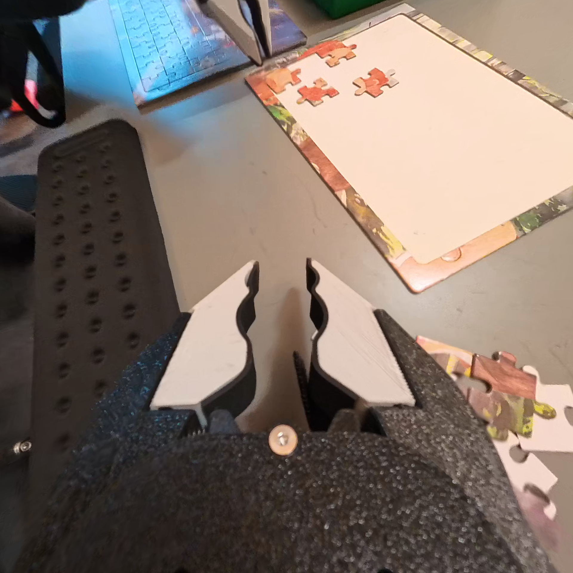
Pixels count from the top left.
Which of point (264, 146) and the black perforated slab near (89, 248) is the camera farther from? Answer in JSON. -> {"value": "point (264, 146)"}
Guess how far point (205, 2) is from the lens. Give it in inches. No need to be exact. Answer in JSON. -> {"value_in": 8}
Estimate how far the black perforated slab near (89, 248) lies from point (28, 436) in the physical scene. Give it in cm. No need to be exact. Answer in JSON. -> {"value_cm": 13}
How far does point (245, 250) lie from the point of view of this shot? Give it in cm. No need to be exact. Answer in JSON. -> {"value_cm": 19}
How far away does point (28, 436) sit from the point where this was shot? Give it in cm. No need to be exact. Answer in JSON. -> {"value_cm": 15}
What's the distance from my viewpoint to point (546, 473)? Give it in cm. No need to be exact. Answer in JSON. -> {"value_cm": 12}
